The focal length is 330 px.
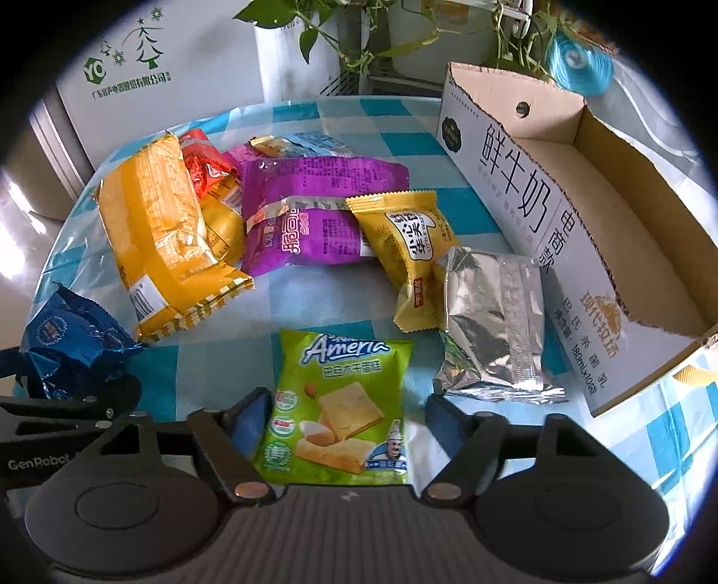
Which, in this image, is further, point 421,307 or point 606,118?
point 606,118

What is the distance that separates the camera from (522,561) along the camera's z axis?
0.034 meters

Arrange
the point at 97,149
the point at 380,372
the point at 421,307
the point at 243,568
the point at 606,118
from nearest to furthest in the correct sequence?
the point at 243,568 < the point at 380,372 < the point at 421,307 < the point at 606,118 < the point at 97,149

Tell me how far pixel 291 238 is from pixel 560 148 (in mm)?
326

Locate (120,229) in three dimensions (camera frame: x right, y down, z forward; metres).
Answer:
(-0.123, -0.041, 0.146)

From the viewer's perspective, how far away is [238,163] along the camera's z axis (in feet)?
0.819

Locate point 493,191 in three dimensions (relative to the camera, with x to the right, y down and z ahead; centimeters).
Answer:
(10.6, -8.4, 21.7)

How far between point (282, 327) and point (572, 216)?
16.9 cm

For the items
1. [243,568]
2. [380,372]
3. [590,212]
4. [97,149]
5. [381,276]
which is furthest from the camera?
[97,149]

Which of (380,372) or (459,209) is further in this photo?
(459,209)

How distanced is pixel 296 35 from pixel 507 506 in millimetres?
520

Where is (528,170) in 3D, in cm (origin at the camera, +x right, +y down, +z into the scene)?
(10.9, -8.2, 16.9)

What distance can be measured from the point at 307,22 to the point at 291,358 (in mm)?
465

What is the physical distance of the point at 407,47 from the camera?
261 mm

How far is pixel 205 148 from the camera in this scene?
0.207 m

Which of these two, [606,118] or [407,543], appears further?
[606,118]

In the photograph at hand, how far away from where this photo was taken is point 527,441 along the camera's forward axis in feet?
0.251

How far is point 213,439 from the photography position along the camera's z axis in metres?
0.073

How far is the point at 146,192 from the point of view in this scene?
0.148 metres

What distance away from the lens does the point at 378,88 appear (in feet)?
1.794

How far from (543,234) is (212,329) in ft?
0.659

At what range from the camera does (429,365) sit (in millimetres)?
171

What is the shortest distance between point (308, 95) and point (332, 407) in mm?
501
